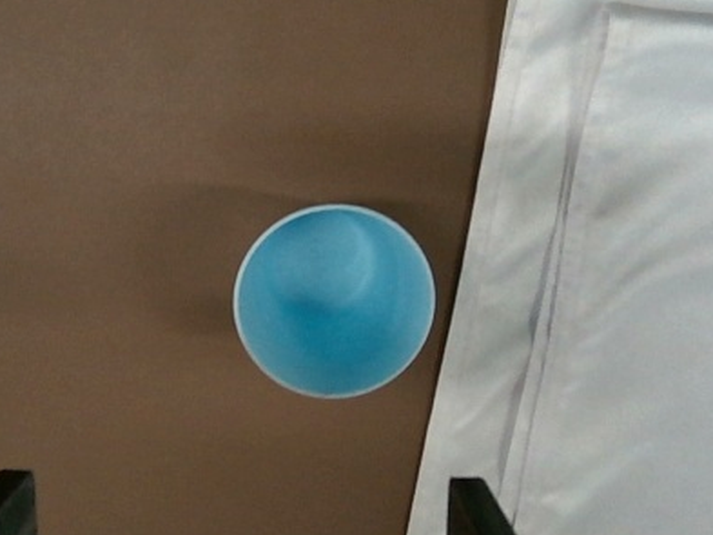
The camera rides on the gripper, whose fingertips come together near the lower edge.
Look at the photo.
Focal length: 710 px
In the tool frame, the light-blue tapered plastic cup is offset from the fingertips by 3.5 centimetres right, 2.5 centimetres up and 19.1 centimetres forward.
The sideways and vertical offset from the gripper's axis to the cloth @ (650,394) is 19.8 centimetres right and 3.3 centimetres down.
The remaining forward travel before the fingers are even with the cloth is 19.5 centimetres.
